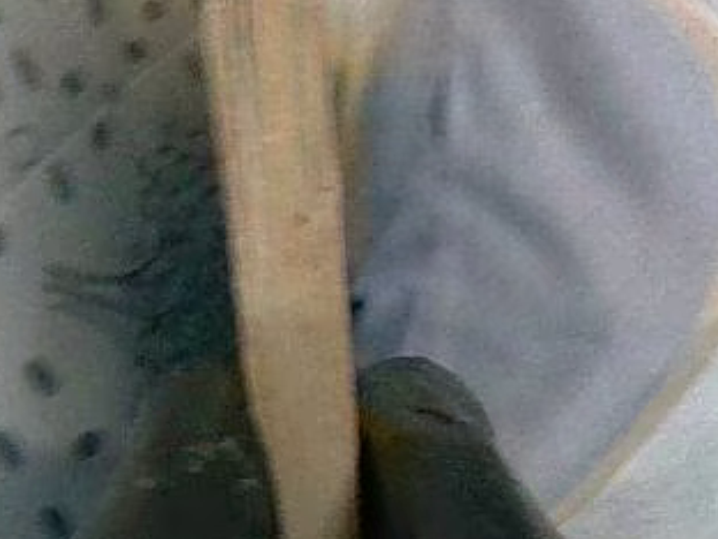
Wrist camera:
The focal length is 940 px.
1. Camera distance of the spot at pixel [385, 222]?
24 centimetres
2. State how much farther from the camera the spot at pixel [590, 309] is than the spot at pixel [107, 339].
7 centimetres
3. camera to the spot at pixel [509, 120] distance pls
23 centimetres
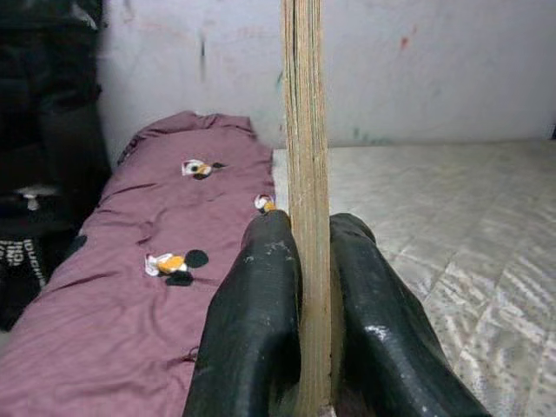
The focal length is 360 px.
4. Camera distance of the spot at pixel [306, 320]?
7 centimetres
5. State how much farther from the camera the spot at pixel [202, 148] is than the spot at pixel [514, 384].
65 centimetres
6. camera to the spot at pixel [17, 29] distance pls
83 centimetres
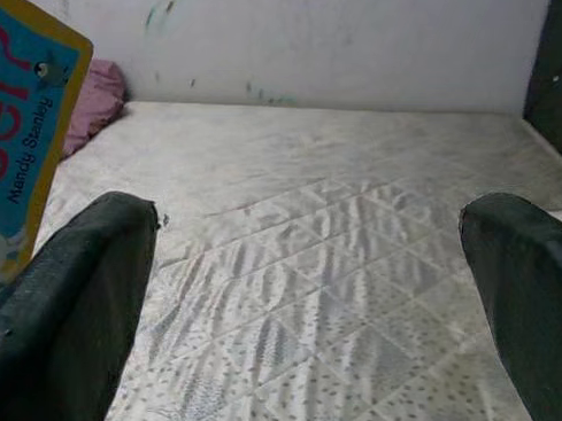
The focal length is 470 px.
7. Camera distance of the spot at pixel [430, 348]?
64 centimetres
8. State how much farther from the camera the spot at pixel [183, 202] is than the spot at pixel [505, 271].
87 centimetres
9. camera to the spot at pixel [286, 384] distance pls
58 centimetres
